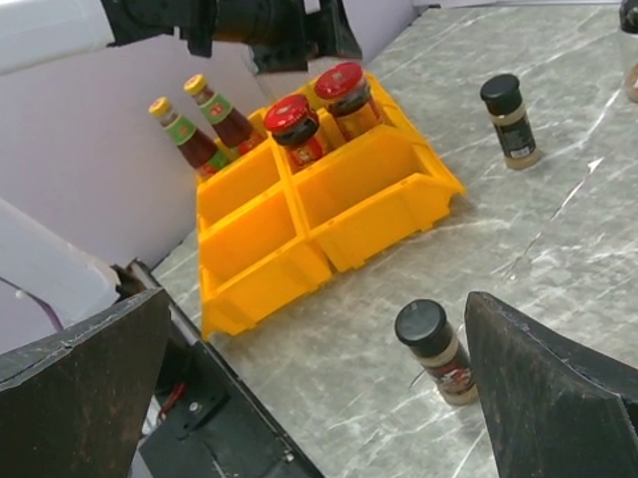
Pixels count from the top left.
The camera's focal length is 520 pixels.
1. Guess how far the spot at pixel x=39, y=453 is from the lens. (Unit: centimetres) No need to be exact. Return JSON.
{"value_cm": 9}
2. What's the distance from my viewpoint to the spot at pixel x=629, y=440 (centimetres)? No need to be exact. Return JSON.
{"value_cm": 6}
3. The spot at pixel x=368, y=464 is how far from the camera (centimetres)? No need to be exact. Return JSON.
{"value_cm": 45}
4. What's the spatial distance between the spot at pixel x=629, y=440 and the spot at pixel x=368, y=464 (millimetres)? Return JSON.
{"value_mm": 421}
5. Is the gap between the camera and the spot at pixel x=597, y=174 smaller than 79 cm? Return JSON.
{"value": true}
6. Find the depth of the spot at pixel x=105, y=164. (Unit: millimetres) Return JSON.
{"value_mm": 804}
